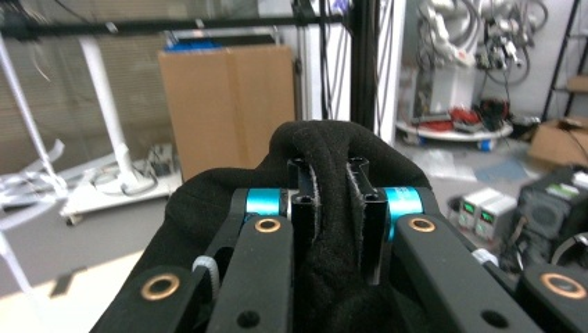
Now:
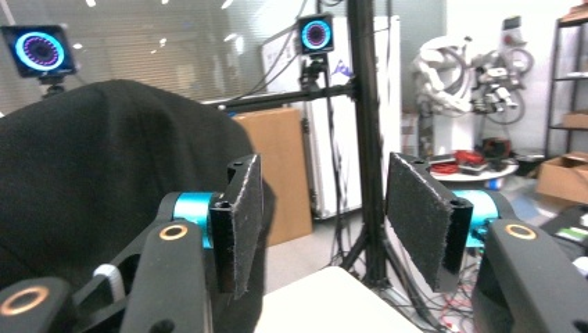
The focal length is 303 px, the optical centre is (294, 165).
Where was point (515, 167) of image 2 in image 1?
[509, 129]
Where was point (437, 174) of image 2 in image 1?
[431, 129]
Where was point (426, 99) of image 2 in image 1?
[429, 50]
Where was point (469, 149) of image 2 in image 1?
[466, 108]
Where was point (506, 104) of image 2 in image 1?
[512, 62]
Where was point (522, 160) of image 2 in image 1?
[517, 123]
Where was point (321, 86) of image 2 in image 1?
[315, 11]
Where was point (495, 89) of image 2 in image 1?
[503, 44]
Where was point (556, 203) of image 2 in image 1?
[546, 164]
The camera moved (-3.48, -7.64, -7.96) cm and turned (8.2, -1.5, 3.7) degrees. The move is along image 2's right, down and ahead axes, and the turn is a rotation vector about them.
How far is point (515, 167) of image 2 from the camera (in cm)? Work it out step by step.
Same point in image 1: (509, 129)
Lens distortion: small
Corrected for the turn = (509, 129) rotated by (-8.2, 1.5, -3.7) degrees = (517, 158)
Parallax in y = 158 - 167 = -9 px, too small to triangulate
Depth ≈ 253.4 cm
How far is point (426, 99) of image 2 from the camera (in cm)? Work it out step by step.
Same point in image 1: (429, 50)
Lens distortion: small
Corrected for the turn = (429, 50) rotated by (-8.2, 1.5, -3.7) degrees = (426, 88)
Parallax in y = 88 - 99 = -11 px
Pixels from centre = 88 - 165 = -77 px
Depth = (focal length * move down - pixels from centre * move ahead) / parallax = (303 * (-7.64) - (-77) * (-7.96)) / (-11) = (-2314.92 - 612.92) / (-11) = -2927.84 / (-11) = 266.2 cm
